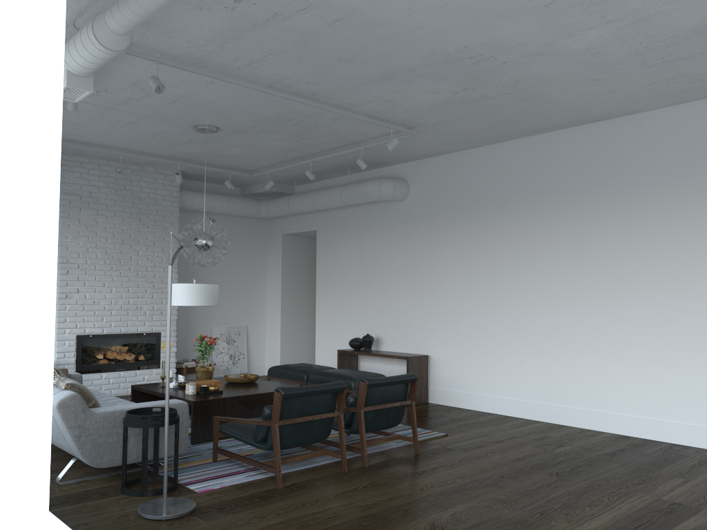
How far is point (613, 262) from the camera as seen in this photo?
20.6ft

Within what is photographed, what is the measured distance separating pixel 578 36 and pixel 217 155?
16.6ft

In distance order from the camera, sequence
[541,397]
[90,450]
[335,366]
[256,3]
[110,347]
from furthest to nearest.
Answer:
[335,366]
[110,347]
[541,397]
[90,450]
[256,3]

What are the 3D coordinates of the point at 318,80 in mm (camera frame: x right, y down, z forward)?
(-302, -1597, 5295)

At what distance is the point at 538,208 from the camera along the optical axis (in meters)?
6.92

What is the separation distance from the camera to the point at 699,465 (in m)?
5.00

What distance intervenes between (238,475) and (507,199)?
443 centimetres

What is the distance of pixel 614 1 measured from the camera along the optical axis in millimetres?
3866

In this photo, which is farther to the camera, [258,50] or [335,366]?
[335,366]

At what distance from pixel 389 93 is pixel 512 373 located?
3522 millimetres

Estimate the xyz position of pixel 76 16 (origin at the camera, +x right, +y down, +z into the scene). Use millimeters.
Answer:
(-1853, -1668, 4103)

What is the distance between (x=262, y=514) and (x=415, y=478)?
1294 millimetres

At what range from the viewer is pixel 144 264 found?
864 centimetres

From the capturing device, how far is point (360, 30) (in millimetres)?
4308

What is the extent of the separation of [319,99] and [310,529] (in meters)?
3.84

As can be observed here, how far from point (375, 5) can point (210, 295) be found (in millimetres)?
2894

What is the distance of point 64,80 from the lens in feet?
12.6

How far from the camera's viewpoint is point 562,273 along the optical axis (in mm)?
6680

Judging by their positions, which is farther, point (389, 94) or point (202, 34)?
point (389, 94)

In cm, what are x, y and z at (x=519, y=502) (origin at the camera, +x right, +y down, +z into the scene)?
(110, 157, 406)

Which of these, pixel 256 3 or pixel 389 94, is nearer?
pixel 256 3

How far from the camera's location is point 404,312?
835 centimetres

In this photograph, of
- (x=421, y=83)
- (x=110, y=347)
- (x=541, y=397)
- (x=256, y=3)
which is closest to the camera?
(x=256, y=3)
